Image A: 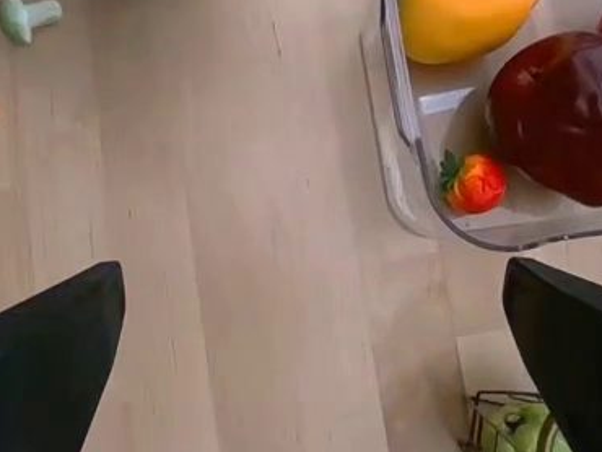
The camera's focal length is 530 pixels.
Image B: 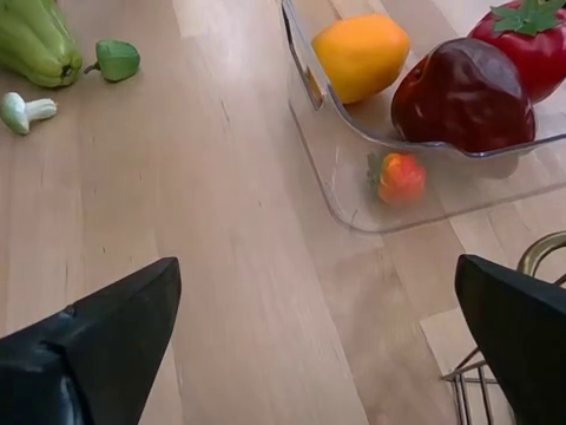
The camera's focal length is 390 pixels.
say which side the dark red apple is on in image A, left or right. right
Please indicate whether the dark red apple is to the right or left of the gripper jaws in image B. right
